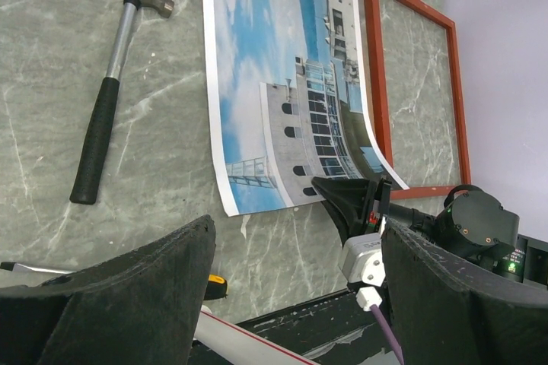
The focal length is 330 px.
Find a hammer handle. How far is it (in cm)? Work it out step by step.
Location: (98, 132)
Edge pixels: (81, 203), (114, 78)
Size in the image = sqrt((114 - 81)**2 + (203 - 78)**2) = 129 px
True size ~ 12.7 cm
Depth = focal length * true size / size in the image = 330 * 12.7 / 129 = 32.5 cm
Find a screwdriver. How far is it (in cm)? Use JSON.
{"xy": [217, 283], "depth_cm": 36.3}
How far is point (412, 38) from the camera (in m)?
0.722
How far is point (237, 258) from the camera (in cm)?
41.1
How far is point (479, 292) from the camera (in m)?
0.068
